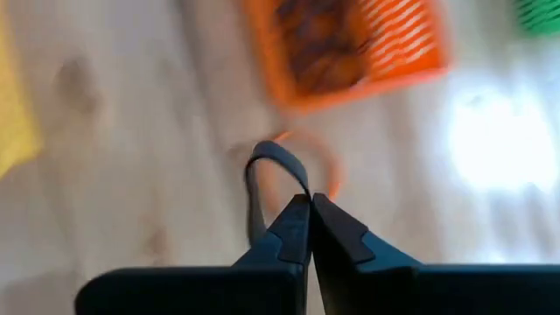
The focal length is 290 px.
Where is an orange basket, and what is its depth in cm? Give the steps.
Location: (391, 27)
Edge pixels: (260, 56), (445, 56)
Apparent size = 445 - 260 = 185 px
Real size ~ 11.7 cm
Distance = focal length * real size / apparent size = 290 * 11.7 / 185 = 18.3 cm
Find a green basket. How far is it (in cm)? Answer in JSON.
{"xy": [539, 23], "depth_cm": 25.3}
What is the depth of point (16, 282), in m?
0.156
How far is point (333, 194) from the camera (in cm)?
21.2
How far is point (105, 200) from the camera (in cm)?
16.9
